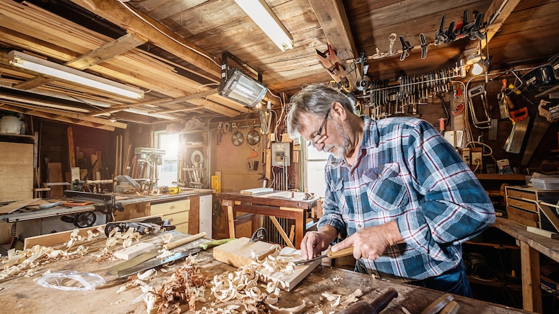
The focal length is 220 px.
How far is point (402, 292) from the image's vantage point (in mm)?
959

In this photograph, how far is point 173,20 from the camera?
2.22 metres

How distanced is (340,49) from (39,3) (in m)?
2.94

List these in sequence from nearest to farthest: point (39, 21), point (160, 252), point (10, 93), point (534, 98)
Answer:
point (160, 252) → point (39, 21) → point (534, 98) → point (10, 93)

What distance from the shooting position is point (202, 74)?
3486mm

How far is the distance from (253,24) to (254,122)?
116 inches

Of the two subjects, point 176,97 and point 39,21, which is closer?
point 39,21

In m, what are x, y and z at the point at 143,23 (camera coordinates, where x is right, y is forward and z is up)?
(-1.30, 2.14, 1.28)

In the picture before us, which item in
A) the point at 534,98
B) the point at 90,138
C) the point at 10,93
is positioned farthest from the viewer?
the point at 90,138

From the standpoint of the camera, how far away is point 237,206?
355cm

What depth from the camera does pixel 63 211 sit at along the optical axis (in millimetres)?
2875

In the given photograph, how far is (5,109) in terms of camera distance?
175 inches

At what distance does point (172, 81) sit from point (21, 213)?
2.49 meters

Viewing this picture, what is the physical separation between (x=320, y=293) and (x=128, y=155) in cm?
729

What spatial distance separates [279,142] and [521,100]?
374cm

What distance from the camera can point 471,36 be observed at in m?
2.05

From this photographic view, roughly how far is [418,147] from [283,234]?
285cm

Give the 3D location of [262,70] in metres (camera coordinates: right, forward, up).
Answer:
(-0.26, 3.50, 1.36)

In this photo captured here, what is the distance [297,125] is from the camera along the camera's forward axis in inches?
59.7

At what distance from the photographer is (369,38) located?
2537mm

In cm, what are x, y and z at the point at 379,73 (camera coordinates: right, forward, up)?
(160, 358, 134)

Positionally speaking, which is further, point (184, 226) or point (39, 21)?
point (184, 226)

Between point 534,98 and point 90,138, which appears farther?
point 90,138
